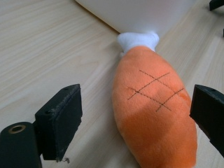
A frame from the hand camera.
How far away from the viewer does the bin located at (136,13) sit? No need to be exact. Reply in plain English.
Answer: About 19 centimeters.
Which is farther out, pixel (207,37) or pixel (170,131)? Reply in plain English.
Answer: Pixel (207,37) lies farther out.
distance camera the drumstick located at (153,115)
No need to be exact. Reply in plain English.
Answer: That's 12 centimeters.
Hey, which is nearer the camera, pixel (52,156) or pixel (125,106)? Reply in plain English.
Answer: Pixel (52,156), I think.
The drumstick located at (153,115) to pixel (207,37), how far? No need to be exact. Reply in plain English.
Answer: 26 centimeters or so.
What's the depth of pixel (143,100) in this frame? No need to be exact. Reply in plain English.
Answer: Somewhere near 13 centimeters.
